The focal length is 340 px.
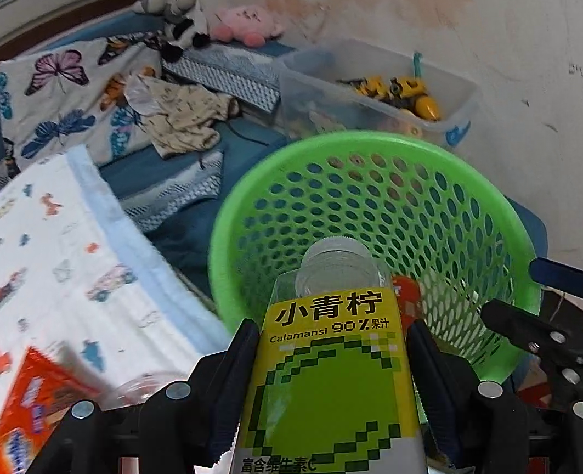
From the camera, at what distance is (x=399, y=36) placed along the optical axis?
744 mm

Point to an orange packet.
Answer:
[30,422]

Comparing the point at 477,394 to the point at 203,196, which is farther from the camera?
the point at 203,196

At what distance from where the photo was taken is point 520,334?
5.21 inches

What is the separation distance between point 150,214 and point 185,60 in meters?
0.62

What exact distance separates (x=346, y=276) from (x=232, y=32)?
3.502 ft

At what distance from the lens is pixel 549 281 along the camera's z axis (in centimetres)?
18.4

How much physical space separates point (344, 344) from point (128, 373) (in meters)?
0.19

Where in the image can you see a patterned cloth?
(3, 263)

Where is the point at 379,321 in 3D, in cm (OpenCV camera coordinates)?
(3.0, 2.9, 11.0)

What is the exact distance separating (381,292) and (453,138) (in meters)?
0.61

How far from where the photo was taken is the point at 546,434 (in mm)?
55

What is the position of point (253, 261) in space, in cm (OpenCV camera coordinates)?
(-3.5, 2.3, 31.1)

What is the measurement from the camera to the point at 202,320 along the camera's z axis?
0.804ft

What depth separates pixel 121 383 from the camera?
21.0 cm

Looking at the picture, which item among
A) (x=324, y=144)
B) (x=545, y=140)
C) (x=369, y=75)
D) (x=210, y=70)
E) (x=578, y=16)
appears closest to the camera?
(x=324, y=144)

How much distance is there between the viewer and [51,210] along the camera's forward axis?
1.075 feet

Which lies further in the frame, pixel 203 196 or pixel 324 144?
pixel 203 196

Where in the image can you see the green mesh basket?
(442, 175)

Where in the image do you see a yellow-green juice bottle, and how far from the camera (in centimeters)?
[332, 417], 8.4 centimeters

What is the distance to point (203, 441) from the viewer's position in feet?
0.23
